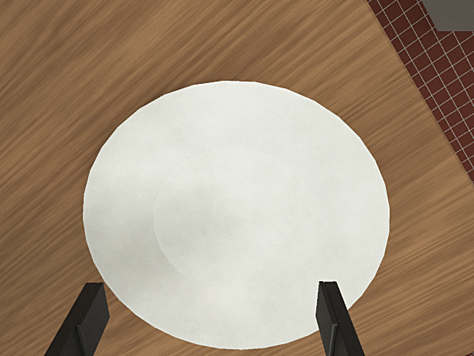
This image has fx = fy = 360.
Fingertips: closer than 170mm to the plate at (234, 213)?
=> yes
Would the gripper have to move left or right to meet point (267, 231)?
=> right
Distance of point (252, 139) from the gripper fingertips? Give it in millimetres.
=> 122mm
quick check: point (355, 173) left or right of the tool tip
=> right
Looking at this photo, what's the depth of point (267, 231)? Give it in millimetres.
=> 265mm
